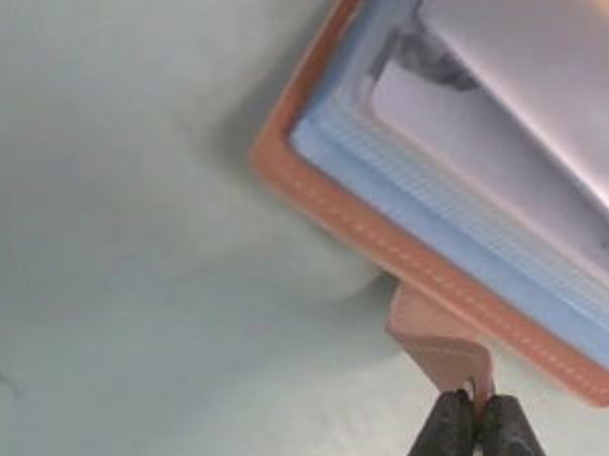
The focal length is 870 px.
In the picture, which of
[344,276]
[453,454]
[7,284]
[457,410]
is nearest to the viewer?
[453,454]

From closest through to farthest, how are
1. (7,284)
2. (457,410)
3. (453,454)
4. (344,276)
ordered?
(453,454)
(457,410)
(7,284)
(344,276)

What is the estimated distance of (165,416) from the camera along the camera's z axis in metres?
0.176

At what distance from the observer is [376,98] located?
0.538ft

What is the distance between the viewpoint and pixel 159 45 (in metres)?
0.179

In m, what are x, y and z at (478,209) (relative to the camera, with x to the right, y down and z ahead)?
(0.034, -0.004, 0.170)

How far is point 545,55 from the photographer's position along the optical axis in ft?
0.579

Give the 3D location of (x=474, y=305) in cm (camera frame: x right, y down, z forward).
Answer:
(3.6, 1.6, 18.2)

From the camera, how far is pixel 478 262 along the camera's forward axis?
179mm

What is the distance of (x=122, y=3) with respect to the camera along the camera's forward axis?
178mm

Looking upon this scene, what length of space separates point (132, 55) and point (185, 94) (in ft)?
0.037

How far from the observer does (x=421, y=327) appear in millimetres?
188

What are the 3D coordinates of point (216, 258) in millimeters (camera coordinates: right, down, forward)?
(-16, 6, 181)

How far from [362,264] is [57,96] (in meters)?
0.067

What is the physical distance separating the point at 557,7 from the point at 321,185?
0.064 m

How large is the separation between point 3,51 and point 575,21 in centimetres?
11.1

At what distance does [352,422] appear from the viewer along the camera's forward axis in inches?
7.40

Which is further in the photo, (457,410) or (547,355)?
(547,355)

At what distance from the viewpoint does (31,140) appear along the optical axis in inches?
6.72

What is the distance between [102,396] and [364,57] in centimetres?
8.0

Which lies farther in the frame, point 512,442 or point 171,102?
point 171,102

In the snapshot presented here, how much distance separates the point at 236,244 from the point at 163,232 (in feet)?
0.047
